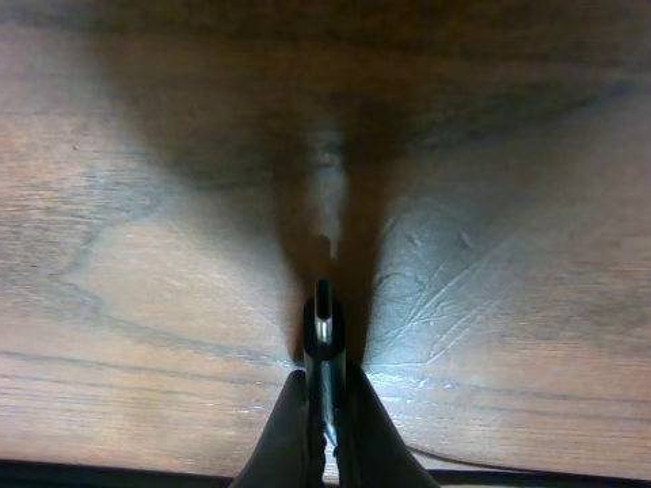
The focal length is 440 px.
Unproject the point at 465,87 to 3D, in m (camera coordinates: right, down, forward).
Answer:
(0.014, -0.016, 0.044)

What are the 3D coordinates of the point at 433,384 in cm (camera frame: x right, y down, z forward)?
(2.4, 3.1, 9.8)

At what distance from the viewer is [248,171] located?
53 mm

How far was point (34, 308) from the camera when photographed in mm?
81

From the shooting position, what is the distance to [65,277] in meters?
0.072

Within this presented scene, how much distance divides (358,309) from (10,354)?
8.1cm

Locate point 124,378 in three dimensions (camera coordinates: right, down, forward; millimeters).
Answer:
(-48, 32, 103)

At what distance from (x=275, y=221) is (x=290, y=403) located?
36 millimetres

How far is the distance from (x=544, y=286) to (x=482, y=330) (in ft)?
0.049

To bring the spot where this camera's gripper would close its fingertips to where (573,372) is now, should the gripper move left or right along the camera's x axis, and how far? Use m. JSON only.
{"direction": "right", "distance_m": 0.053}

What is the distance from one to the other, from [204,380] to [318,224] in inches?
2.40

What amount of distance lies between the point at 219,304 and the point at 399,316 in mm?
32

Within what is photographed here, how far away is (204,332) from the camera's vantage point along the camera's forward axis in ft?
0.279

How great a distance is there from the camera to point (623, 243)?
6.1 cm

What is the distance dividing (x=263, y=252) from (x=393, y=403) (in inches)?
2.42

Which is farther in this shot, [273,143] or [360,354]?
[360,354]

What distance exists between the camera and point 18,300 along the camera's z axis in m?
0.079

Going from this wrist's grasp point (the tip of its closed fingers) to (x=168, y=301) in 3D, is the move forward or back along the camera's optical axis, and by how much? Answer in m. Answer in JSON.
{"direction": "back", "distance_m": 0.018}

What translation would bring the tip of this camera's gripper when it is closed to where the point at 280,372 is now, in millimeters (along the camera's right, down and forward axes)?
(-7, -6, 2)

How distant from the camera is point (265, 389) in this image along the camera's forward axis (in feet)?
0.343

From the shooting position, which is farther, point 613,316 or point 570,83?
point 613,316

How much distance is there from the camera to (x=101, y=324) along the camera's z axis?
84mm

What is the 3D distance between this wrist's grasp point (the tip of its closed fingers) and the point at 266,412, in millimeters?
27

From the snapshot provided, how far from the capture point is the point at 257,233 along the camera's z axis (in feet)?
0.204
